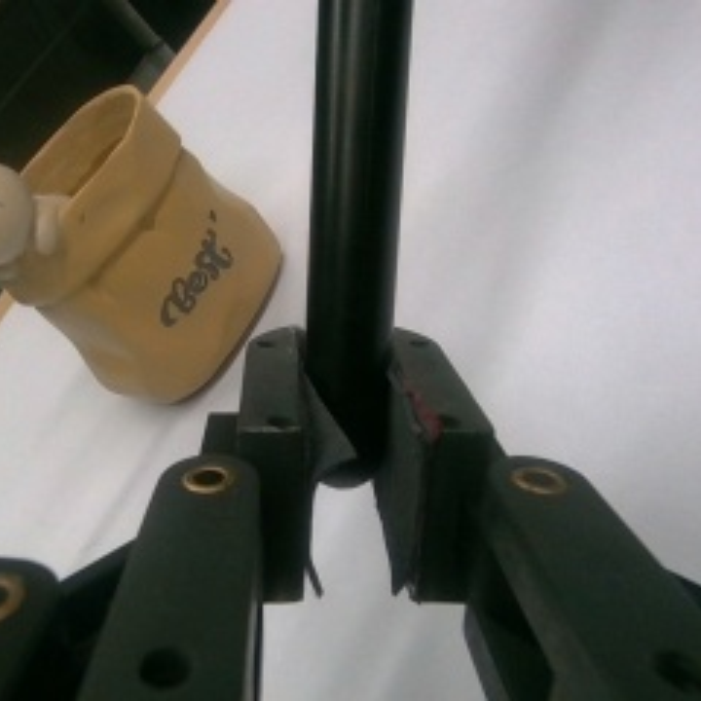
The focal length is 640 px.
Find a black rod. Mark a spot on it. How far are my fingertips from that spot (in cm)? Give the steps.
Where the fingertips would meet: pixel (330, 394), depth ≈ 11.4 cm
Black rod: pixel (346, 51), depth ≈ 8.6 cm
Ahead = object depth - fingertip depth = 8.6 - 11.4 = -2.8 cm
Right of the fingertips ≈ 0.0 cm
Down from the fingertips ≈ -4.8 cm
Straight-line distance = √(ahead² + right² + down²) = √((-2.8)² + 0.0² + (-4.8)²) = 5.6 cm
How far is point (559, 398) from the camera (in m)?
0.14
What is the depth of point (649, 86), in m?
0.17
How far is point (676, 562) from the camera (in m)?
0.11
